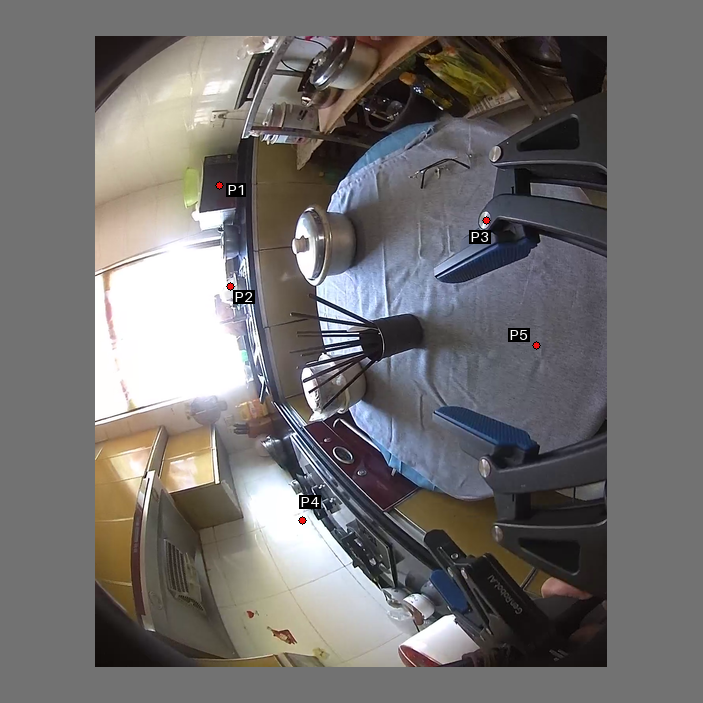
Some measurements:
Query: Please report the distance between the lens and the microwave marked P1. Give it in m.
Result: 1.011 m from the camera.
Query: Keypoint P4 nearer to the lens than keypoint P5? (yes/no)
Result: no
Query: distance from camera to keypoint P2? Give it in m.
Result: It's 1.268 m away.
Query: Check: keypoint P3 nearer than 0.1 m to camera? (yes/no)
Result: yes
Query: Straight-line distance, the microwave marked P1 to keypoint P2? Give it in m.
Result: approx 0.676 m
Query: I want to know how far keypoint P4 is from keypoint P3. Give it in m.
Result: ~1.460 m
